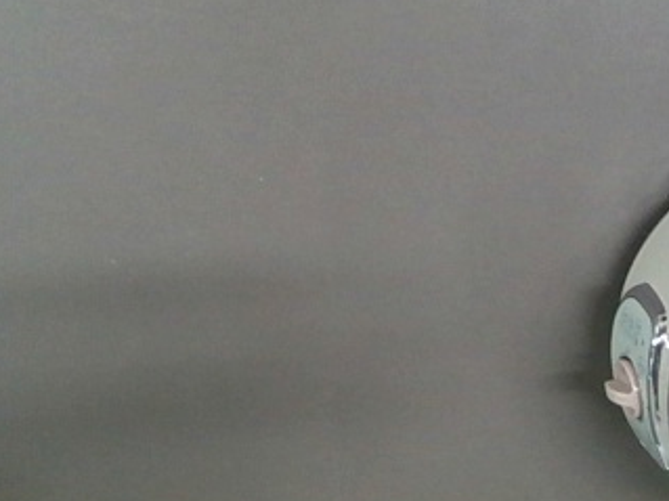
Input: Distance of the surface at (51, 131) from camera < 1.2 m?
Output: Yes.
Input: How far off is the surface at (210, 240) from whoever took this picture, in meters?
Output: 0.587
Input: What's the camera's distance to the surface at (449, 409), in meters?
Output: 0.608
